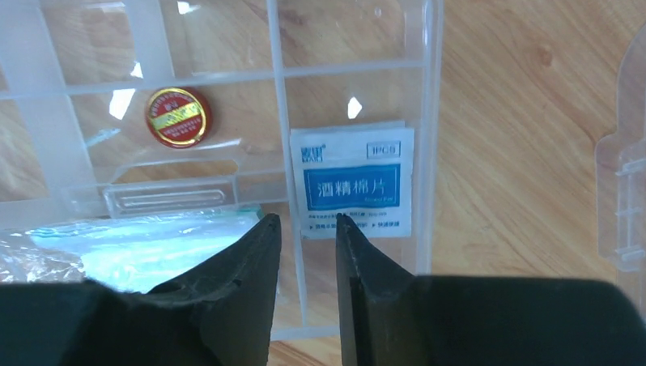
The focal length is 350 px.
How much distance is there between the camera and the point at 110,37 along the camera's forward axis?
0.444 feet

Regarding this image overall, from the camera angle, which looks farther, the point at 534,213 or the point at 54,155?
the point at 534,213

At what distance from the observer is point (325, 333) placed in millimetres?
195

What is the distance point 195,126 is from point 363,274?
9.5 cm

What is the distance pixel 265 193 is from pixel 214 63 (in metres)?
0.061

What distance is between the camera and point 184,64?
0.140 metres

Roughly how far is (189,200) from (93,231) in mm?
50

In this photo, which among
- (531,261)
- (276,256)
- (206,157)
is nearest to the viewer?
(276,256)

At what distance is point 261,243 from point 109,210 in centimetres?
9.7

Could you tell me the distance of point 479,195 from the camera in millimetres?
169

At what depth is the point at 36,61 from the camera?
0.137 meters

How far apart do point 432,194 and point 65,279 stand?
188 millimetres

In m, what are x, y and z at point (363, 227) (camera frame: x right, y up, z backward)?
(0.018, -0.020, -0.160)

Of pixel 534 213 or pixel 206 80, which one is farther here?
pixel 534 213

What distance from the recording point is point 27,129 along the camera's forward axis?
5.75 inches

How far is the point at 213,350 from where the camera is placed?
0.061 m

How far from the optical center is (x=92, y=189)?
6.19 inches

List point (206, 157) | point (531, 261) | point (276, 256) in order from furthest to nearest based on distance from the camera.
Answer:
point (531, 261) → point (206, 157) → point (276, 256)

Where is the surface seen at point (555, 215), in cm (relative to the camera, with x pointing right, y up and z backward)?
(11.8, -1.7, -17.6)

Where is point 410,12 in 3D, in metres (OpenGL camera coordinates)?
(0.035, 0.068, -0.138)

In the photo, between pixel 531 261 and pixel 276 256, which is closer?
pixel 276 256

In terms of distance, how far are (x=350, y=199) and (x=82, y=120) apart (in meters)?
0.121

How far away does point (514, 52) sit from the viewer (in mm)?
146
